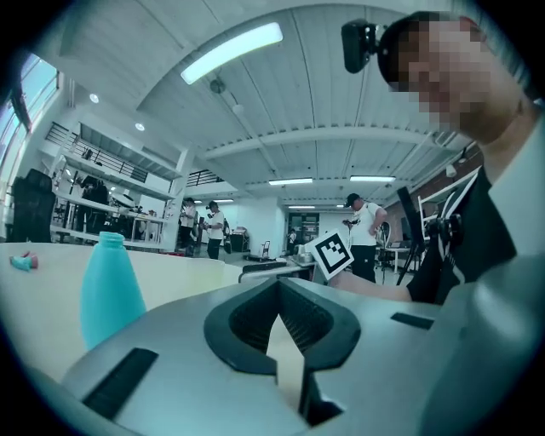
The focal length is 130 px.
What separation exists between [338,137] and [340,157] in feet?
2.857

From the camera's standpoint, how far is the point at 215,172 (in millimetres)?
3395

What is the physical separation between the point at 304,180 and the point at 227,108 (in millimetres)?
2305

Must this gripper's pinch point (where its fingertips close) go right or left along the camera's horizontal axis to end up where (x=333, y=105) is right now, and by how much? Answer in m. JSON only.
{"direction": "right", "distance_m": 0.883}

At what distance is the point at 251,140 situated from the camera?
7.870 feet

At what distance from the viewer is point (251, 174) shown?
387.3 centimetres

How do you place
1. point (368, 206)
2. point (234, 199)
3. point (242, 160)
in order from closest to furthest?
1. point (368, 206)
2. point (242, 160)
3. point (234, 199)

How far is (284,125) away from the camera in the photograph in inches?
80.12

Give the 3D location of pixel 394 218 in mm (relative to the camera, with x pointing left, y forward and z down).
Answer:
(-4576, 3851, 82)

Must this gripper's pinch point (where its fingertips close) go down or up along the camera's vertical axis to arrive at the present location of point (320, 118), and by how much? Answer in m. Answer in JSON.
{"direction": "up", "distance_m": 1.699}

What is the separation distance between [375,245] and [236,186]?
4.023 meters

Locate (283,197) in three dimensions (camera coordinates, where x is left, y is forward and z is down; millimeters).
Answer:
(-378, 5189, -784)

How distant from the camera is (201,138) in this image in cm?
236.8

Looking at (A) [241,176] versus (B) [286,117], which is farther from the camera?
(A) [241,176]

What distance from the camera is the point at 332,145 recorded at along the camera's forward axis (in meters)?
2.363

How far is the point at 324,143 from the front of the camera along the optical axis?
235.7cm

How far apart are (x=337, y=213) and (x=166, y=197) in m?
5.339

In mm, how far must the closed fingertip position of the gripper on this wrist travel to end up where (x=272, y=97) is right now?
2287

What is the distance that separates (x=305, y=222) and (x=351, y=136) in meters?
3.682

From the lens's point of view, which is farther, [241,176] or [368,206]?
[241,176]

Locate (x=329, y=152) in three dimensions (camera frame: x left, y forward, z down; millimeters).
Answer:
(-1220, 2585, -1447)

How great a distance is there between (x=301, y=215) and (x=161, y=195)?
15.139 feet

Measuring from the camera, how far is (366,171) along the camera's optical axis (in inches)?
118.76

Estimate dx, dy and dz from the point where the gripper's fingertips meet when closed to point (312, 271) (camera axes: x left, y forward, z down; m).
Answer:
(-0.054, 0.085, 0.036)

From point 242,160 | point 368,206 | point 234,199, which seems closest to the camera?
point 368,206

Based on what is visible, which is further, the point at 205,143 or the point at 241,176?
the point at 241,176

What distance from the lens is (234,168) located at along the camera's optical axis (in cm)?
358.6
